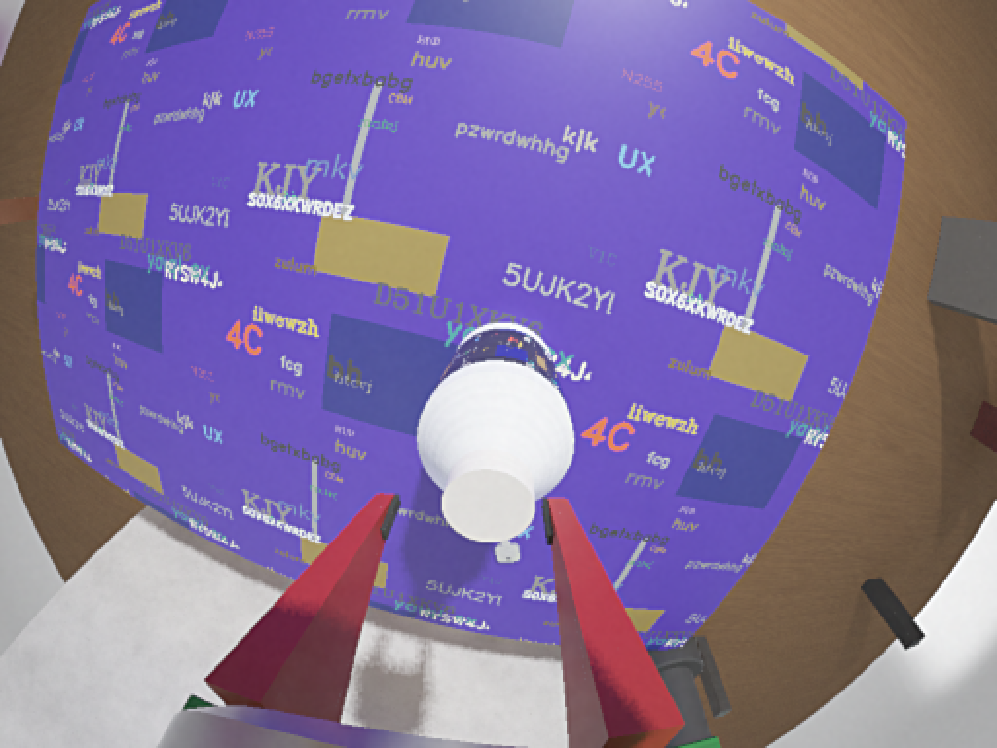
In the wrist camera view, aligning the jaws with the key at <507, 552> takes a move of 1 cm right and 15 cm down.
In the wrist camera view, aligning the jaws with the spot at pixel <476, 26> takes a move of 1 cm left and 23 cm up.
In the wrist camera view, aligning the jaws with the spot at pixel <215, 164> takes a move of 20 cm left and 16 cm up.
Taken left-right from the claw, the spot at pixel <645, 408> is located 11 cm right.
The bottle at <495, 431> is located 3 cm from the end effector's fingertips.
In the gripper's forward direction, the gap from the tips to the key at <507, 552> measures 14 cm.
